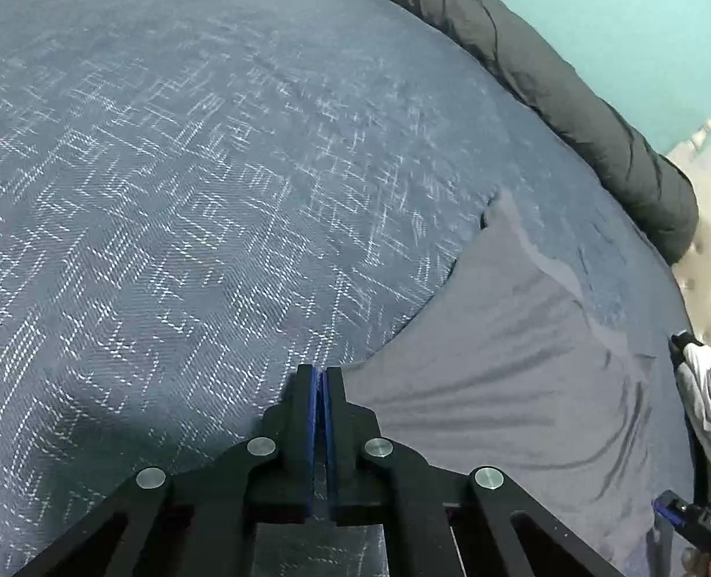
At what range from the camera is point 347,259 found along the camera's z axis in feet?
0.546

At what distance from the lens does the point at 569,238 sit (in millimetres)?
383

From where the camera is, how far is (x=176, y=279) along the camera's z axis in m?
0.117

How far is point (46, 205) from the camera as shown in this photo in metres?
0.095

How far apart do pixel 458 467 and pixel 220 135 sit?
0.651 ft

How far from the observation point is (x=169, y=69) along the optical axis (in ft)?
0.524

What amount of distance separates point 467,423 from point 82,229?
0.626 feet

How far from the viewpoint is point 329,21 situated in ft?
1.074

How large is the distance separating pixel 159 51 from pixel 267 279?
0.170m

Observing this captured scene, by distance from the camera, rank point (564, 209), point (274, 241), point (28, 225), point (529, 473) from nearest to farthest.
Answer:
point (28, 225), point (274, 241), point (529, 473), point (564, 209)

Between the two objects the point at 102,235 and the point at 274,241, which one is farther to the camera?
the point at 274,241

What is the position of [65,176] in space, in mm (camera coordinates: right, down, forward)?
(-114, -45, 103)

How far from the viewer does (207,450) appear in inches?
3.90

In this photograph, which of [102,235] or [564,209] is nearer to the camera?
[102,235]

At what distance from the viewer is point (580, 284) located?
0.334 m

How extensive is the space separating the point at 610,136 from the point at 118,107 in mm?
1047

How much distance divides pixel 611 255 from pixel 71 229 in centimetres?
67.7

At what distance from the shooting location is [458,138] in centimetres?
32.0

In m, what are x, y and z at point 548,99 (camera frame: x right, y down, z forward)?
(0.471, -0.439, 0.675)

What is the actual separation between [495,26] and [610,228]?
1.644 feet

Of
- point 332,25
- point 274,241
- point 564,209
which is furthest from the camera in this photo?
point 564,209

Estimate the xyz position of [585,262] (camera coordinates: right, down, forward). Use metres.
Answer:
(0.289, -0.031, 0.380)
